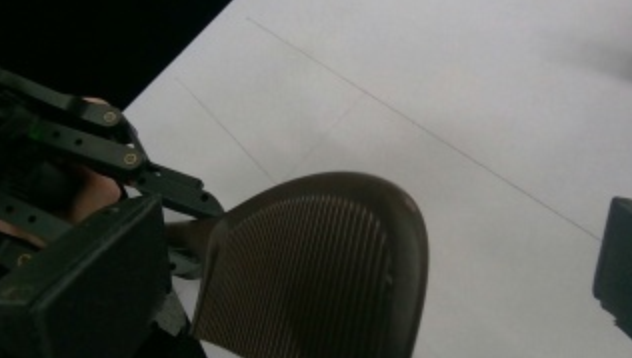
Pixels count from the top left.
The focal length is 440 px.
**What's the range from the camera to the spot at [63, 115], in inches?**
Around 7.5in.

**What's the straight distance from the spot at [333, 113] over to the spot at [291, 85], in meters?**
Around 0.060m.

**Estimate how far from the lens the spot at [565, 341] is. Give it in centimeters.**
Around 18.2cm.

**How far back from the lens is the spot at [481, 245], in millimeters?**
Around 221mm.

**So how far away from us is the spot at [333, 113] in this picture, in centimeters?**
Around 32.2cm.

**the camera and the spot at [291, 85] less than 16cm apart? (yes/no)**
No.

